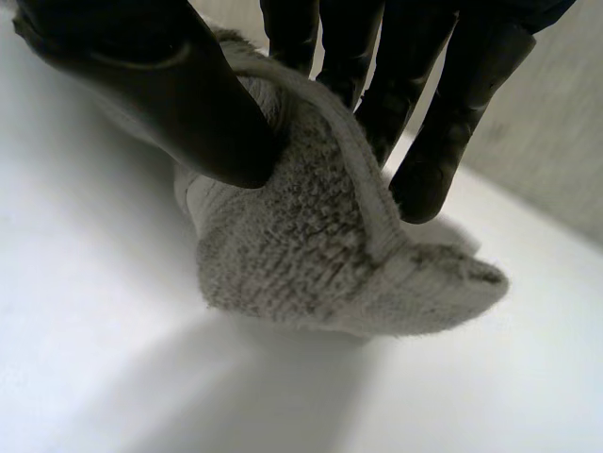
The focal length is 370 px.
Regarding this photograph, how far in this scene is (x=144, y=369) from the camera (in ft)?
0.540

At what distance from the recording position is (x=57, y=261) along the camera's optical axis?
19.0cm

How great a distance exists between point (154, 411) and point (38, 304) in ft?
0.249

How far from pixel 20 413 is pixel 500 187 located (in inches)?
24.75

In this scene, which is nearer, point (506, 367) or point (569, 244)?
point (506, 367)

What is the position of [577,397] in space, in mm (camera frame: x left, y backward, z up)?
(-182, -240, -114)

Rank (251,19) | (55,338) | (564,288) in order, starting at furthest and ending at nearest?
(251,19), (564,288), (55,338)

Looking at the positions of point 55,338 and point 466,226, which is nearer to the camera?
point 55,338

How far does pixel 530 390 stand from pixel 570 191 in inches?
16.58

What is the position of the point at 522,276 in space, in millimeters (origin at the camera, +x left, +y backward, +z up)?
(-216, -354, -51)

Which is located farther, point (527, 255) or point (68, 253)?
point (527, 255)

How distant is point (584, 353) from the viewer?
0.285m

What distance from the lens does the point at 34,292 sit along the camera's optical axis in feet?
0.574

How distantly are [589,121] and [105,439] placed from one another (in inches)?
24.84

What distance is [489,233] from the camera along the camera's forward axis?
411mm

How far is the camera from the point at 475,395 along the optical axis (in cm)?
21.1

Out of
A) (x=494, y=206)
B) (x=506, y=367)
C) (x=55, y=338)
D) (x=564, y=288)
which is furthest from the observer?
(x=494, y=206)

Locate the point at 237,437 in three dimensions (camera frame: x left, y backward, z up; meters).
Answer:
(0.025, -0.155, -0.090)

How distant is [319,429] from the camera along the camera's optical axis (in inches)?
6.62

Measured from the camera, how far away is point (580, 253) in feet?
1.559

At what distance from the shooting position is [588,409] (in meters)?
0.236

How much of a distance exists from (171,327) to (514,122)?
0.568 metres
